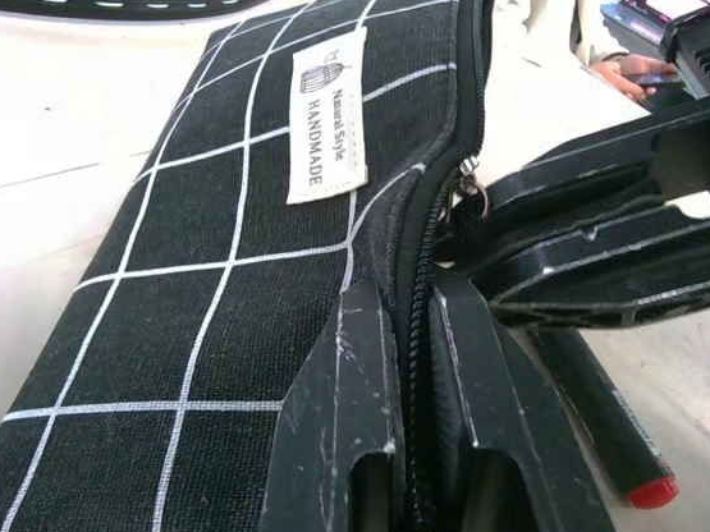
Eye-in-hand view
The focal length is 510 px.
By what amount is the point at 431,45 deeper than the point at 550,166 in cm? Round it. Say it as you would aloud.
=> two centimetres
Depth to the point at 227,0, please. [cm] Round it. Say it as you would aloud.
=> thirty centimetres
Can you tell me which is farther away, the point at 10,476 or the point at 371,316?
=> the point at 10,476
